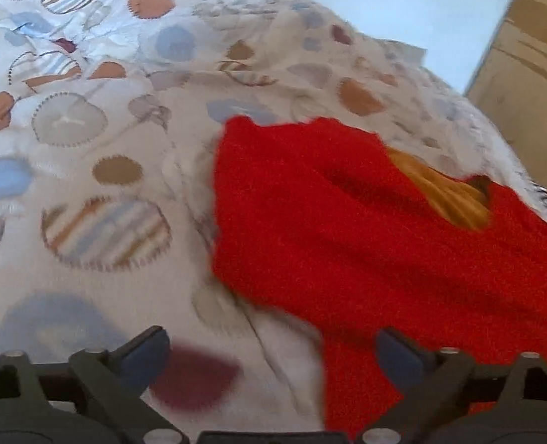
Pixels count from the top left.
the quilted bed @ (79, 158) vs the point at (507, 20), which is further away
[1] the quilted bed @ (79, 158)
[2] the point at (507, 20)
2
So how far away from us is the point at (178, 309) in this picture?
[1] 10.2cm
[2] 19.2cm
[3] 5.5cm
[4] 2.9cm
2
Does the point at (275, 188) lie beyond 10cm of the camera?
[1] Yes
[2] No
1
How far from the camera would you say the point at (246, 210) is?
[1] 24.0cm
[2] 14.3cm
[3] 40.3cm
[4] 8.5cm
1
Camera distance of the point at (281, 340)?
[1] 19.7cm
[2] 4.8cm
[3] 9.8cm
1
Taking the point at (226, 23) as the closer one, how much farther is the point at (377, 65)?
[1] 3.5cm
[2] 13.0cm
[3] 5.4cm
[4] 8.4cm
2
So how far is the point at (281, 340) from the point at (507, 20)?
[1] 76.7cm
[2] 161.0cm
2
